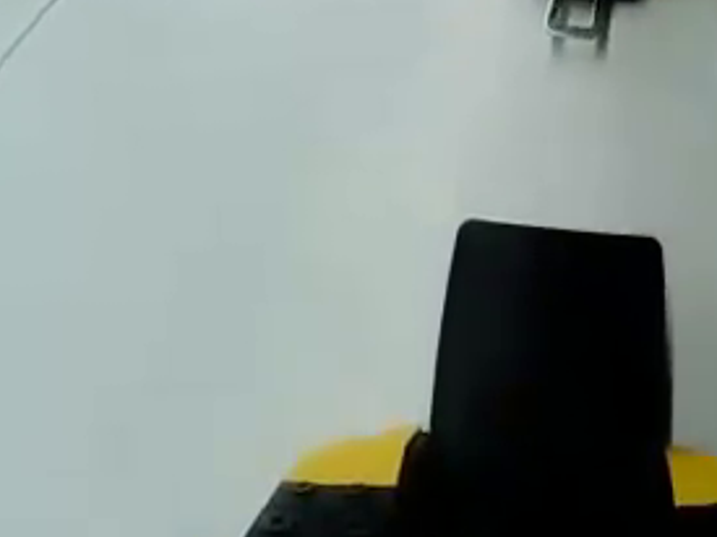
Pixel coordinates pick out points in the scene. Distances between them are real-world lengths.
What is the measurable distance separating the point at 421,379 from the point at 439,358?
33 millimetres

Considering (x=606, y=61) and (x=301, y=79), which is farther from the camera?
(x=301, y=79)

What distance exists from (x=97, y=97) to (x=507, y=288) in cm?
22.2

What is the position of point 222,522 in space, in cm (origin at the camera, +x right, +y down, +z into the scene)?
(-4.1, 6.9, 13.8)

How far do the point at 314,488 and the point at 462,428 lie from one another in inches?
1.21

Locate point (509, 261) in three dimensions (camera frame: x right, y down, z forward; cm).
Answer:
(3.2, -0.1, 11.3)

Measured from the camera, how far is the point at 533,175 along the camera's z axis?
165 millimetres

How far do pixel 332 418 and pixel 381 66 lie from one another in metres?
0.132

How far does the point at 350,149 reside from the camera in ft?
0.613

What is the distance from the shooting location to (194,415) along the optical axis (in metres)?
0.155

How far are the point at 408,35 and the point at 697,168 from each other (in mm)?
126

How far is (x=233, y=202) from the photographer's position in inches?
7.39

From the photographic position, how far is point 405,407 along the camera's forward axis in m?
0.142

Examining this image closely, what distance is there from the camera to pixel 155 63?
0.793 feet

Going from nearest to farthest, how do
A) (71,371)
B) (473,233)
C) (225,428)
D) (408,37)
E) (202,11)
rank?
1. (473,233)
2. (225,428)
3. (71,371)
4. (408,37)
5. (202,11)

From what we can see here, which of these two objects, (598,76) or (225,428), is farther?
(598,76)

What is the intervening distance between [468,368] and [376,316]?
0.172ft

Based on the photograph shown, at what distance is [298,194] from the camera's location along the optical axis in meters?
0.183

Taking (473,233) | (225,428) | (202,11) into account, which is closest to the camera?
(473,233)

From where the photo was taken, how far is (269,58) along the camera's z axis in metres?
0.222

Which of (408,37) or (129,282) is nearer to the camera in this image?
(129,282)

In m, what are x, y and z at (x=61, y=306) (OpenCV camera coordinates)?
(-0.113, 0.018, 0.185)

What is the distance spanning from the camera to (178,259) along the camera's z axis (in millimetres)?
182
